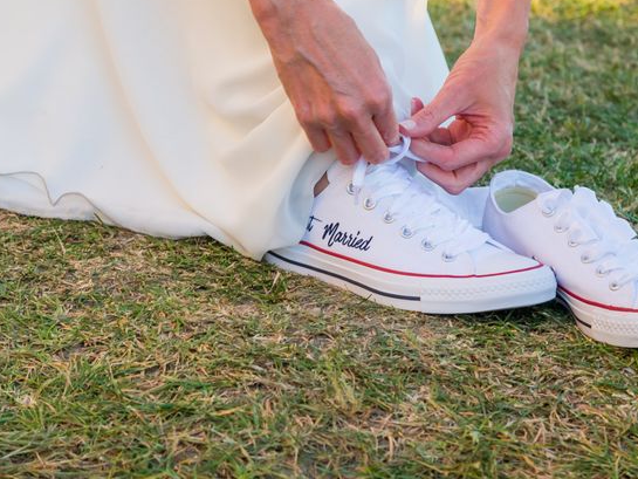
(1) Kindly provide the distance between the white sneaker at pixel 407,246 and the white rubber sole at pixel 422,287. Give it in cm.
Solution: That's roughly 4 centimetres.
(2) How far away from the viewer does the white rubber sole at pixel 422,287 sit in cm?
Solution: Somewhere near 120 centimetres.
(3) How far does the camera sit from the white sneaker at pixel 407,246 in cm?
Solution: I'd estimate 122 centimetres.
(4) Less than 300 centimetres from the camera: is that where point 608,354 is? Return a boolean.
Solution: True
(5) How far off is point 436,298 from whoever took this picture in cm?
Solution: Point 436,298 sits about 120 centimetres away.
(6) Given 50 centimetres, is point 84,206 nearer the camera than that? Return a boolean.
Solution: False
(7) camera to point 175,8 distance pls
Give it in cm.
Solution: Roughly 129 centimetres.
